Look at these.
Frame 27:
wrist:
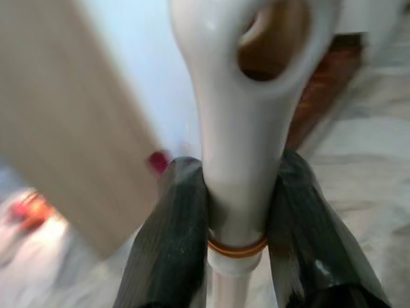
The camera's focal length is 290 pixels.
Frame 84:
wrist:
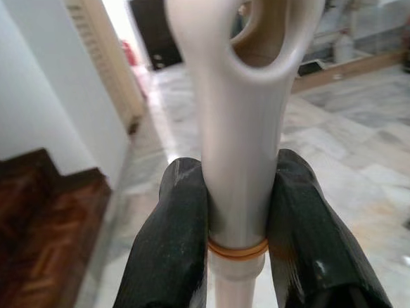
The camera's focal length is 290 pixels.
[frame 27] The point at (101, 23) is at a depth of 875 mm.
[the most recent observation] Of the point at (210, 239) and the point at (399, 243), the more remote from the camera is the point at (399, 243).
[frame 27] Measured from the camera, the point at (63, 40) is 902 mm away.
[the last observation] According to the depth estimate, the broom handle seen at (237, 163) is 70 mm from the camera.
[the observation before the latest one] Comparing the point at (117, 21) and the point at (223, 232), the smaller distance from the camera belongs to the point at (223, 232).
